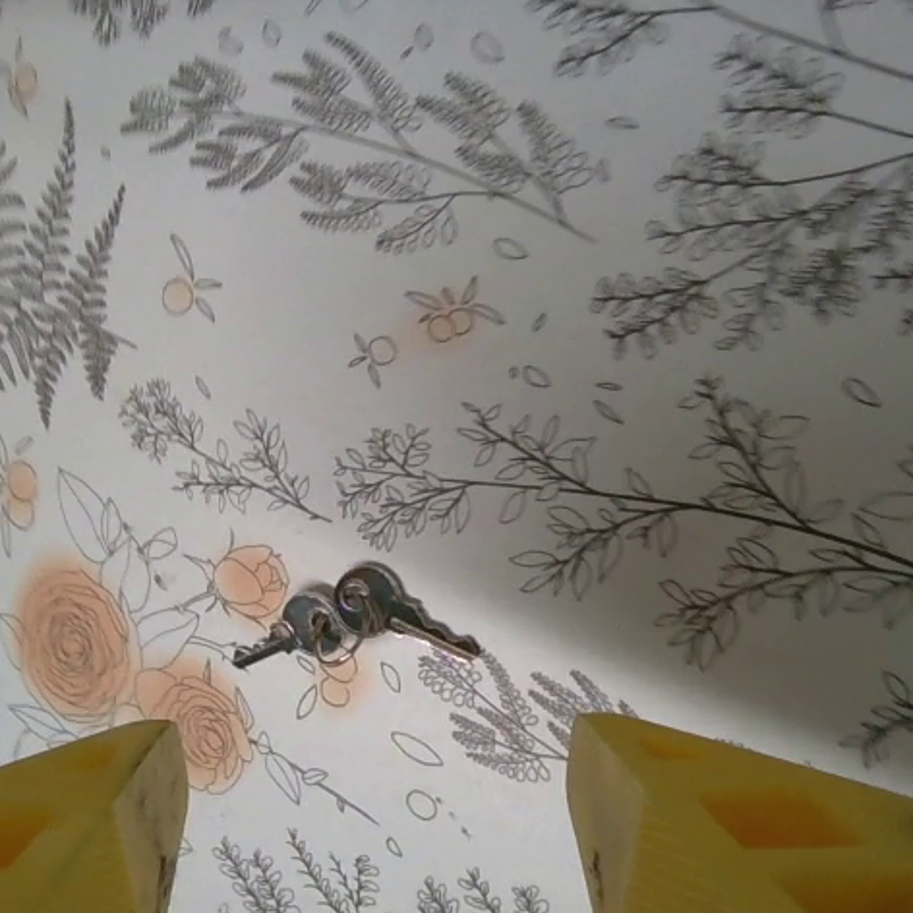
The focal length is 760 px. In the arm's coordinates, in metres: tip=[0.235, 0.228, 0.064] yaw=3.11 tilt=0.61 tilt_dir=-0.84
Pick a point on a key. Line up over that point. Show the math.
Key: at (372, 600)
Where the gripper would land: (496, 650)
Offset right in the picture ≈ -0.025 m
Offset up in the picture ≈ 0.007 m
Picture right, in the arm's axes = (cos(yaw), sin(yaw)) = (cos(3.11), sin(3.11)) = (-1.000, 0.032)
Picture up, in the arm's axes = (-sin(yaw), cos(yaw)) = (-0.032, -1.000)
Move = offset right × picture right + offset up × picture up = -0.025 × (-1.000, 0.032) + 0.007 × (-0.032, -1.000) = (0.025, -0.008) m
Goal = tip + move = (0.235, 0.228) + (0.025, -0.008) = (0.260, 0.220) m
Distance to move = √(0.025² + (-0.008)²) = 0.026 m
Lined up before the move (within 0.02 m)? 0.026 ≥ 0.02, so no
